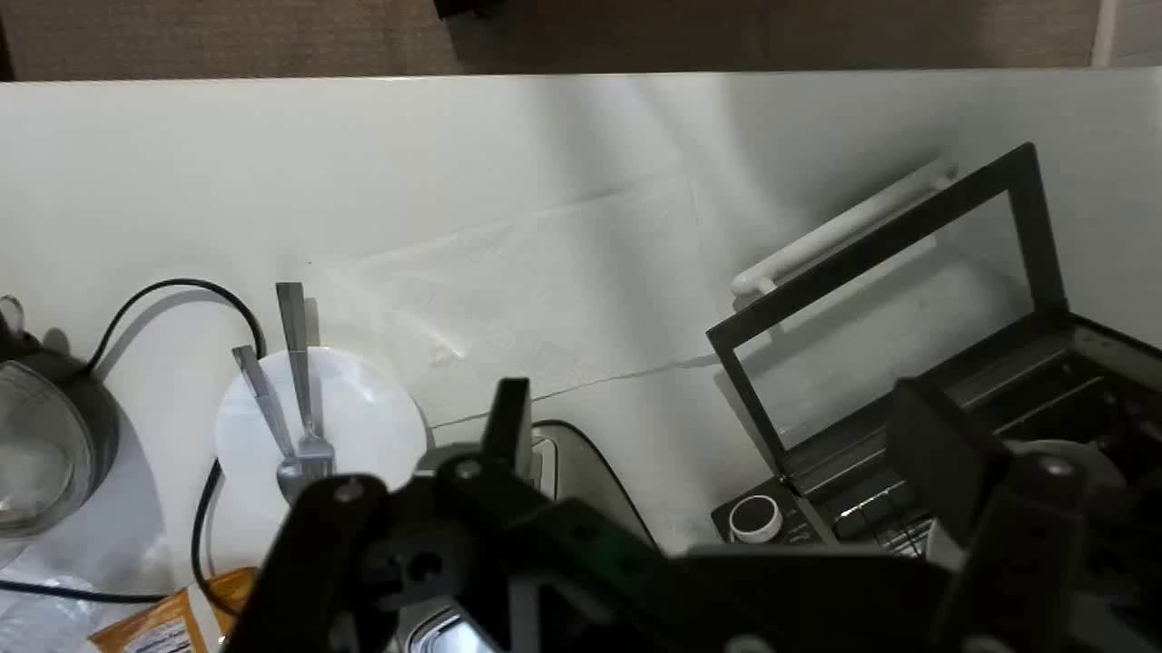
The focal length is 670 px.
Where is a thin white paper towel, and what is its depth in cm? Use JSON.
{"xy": [555, 297], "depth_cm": 55.1}
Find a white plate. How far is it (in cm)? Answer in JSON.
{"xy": [373, 423], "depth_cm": 56.7}
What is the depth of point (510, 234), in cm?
53.4
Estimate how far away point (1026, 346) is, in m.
0.56
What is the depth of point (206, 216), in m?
0.52
